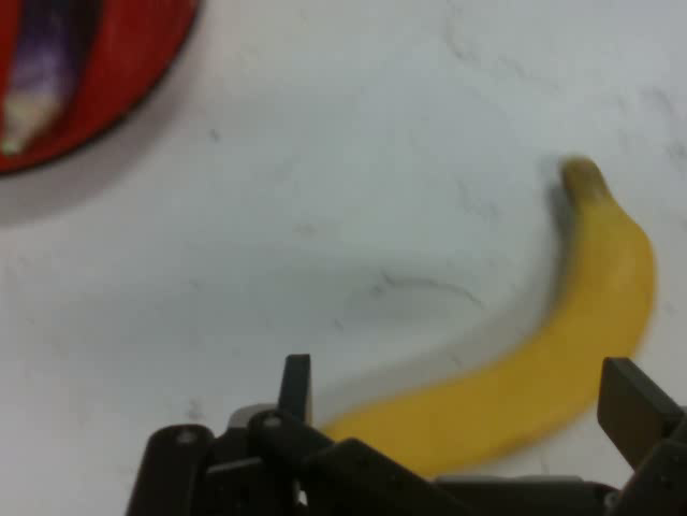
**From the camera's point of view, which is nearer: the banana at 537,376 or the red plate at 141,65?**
the banana

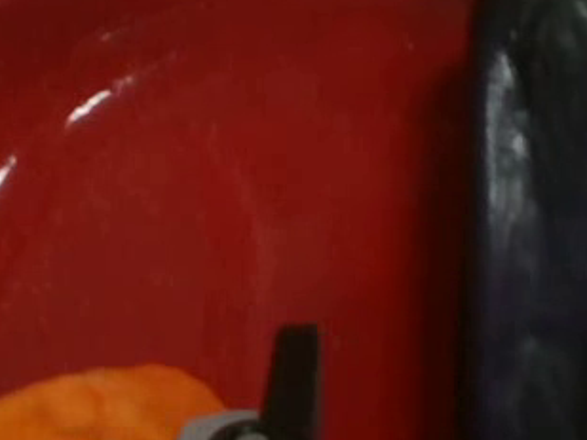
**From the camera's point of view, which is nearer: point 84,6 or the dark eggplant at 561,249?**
the dark eggplant at 561,249

